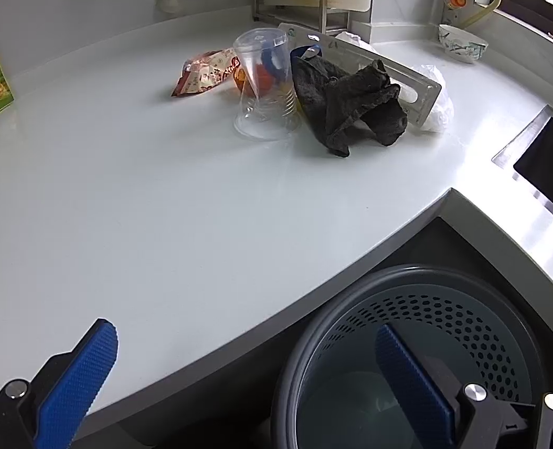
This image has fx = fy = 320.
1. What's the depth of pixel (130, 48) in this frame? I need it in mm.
That's 511 mm.
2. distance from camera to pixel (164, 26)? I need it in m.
It's about 0.527 m away.
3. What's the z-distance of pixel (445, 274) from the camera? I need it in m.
It's 0.274 m away.
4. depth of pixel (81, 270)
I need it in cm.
That's 18.9 cm.
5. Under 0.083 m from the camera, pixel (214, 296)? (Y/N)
N
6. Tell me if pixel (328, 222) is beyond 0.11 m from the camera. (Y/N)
Y
